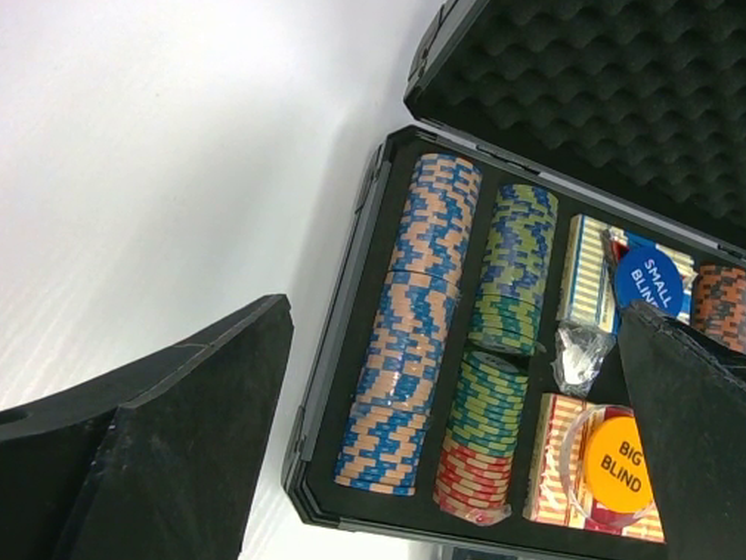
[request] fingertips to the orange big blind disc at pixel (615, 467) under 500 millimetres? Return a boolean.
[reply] True
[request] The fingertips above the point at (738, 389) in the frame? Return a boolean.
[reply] True
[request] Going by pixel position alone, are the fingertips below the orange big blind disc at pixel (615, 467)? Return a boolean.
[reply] False
